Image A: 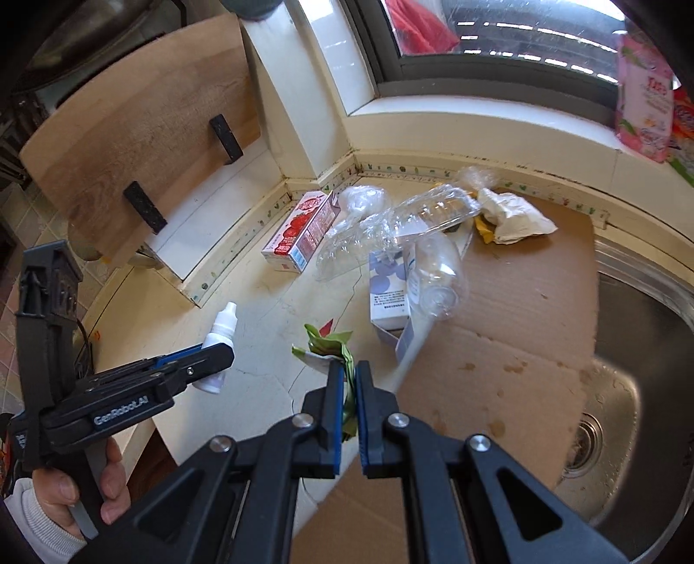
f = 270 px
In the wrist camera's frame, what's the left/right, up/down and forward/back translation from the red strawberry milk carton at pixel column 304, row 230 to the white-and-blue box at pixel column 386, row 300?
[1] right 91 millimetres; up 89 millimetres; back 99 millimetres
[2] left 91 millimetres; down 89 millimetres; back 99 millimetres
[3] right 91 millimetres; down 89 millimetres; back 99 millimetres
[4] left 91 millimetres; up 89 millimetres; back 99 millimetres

3

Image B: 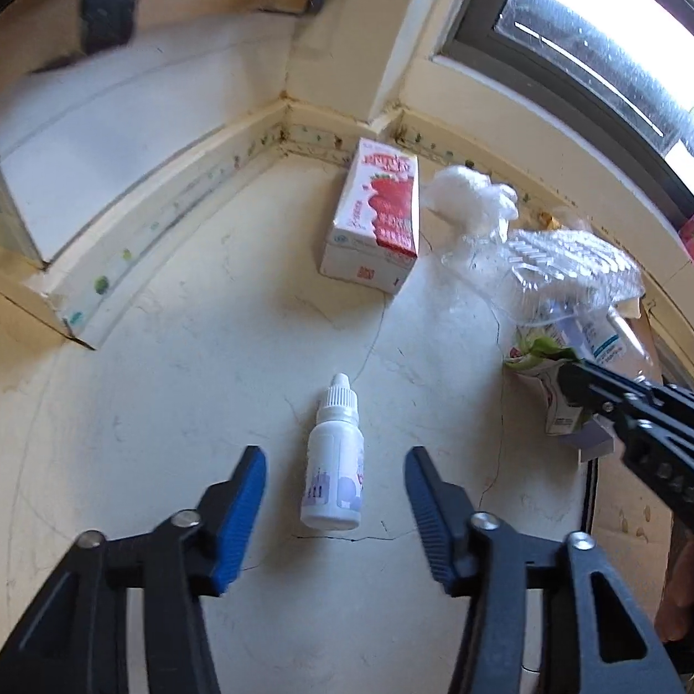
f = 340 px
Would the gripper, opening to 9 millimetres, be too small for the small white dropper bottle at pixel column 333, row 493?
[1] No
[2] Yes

2

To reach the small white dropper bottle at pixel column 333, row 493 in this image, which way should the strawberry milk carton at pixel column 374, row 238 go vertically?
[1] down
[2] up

1

